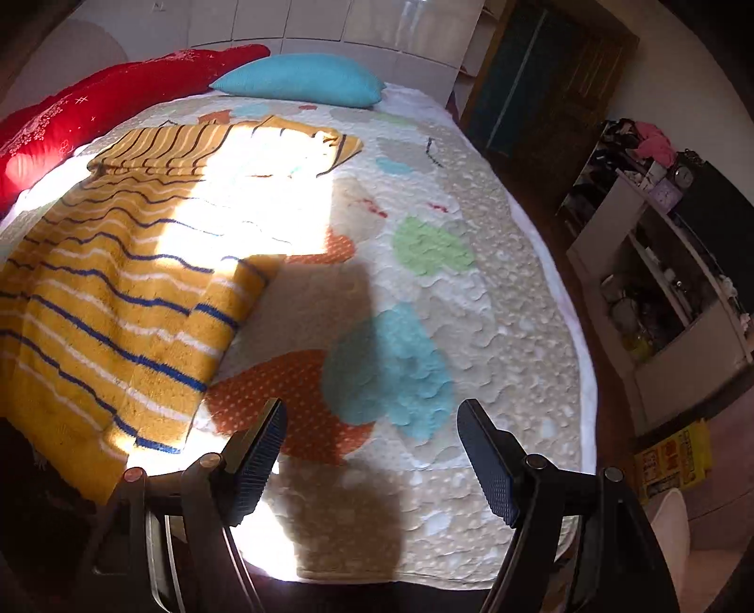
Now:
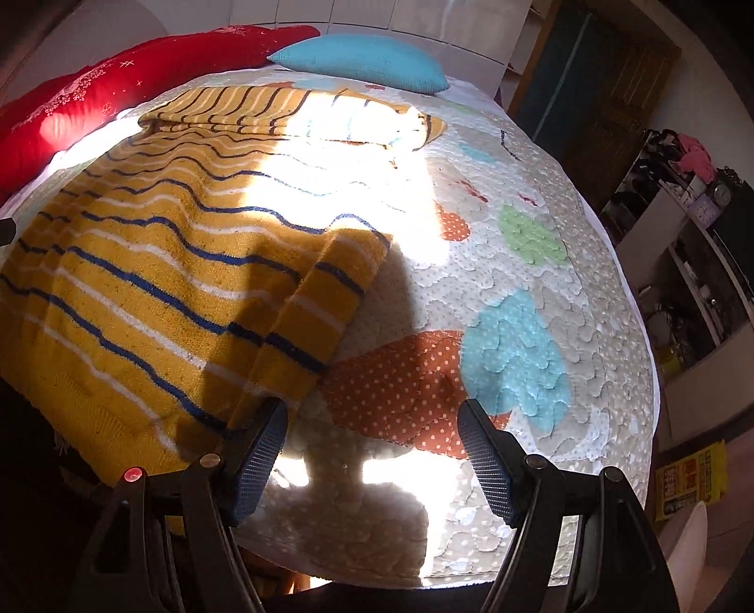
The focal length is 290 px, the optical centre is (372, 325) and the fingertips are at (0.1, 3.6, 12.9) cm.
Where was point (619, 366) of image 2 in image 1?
[528, 368]
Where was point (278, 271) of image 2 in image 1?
[174, 311]
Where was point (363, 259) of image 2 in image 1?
[236, 295]
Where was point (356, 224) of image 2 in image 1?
[233, 265]
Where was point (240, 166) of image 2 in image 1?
[160, 213]
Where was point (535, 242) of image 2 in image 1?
[434, 251]
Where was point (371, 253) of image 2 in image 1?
[245, 289]
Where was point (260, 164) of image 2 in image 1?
[174, 211]
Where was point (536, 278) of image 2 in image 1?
[424, 288]
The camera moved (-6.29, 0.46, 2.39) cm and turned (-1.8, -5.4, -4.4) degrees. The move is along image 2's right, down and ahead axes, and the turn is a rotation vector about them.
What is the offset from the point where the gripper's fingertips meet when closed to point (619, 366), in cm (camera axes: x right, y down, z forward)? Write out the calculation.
Same point in image 1: (528, 368)
Lens distortion: too large to triangulate
Depth ≈ 17.2 cm
Right of the camera ≈ 20.4 cm
Down from the camera ≈ 3.4 cm
Offset = (right, down, depth) - fingertips = (20.4, 3.4, 17.2) - (0.1, 3.6, 12.9) = (20.3, -0.2, 4.3) cm
Between the fingers? no
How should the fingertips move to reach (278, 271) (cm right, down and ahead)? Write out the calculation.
Same point in image 1: (174, 311)
Lens distortion: too large to triangulate
Depth ≈ 14.2 cm
Right of the camera ≈ -4.8 cm
Down from the camera ≈ -2.8 cm
Offset = (right, down, depth) - fingertips = (-4.8, -2.8, 14.2) - (0.1, 3.6, 12.9) = (-4.9, -6.4, 1.3) cm
Between the fingers? no
